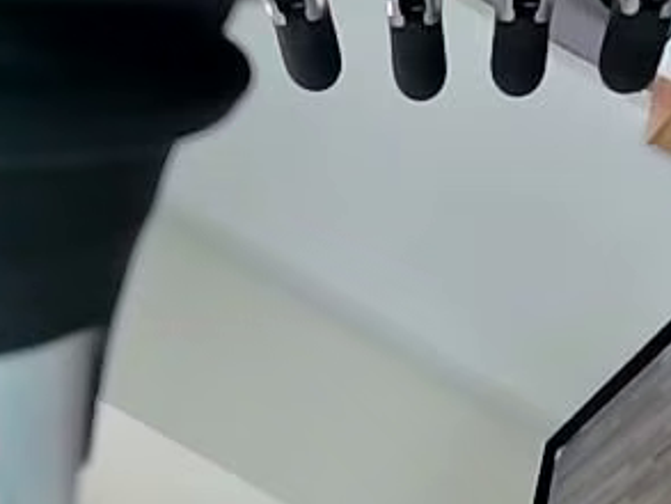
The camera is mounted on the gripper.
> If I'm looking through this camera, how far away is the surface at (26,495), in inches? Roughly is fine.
3 in
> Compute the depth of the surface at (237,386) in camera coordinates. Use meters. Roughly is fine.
1.79 m
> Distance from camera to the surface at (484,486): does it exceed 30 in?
yes
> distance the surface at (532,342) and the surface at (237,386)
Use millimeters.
760 mm
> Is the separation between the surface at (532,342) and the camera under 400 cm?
yes
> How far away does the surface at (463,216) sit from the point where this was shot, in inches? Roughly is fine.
69 in
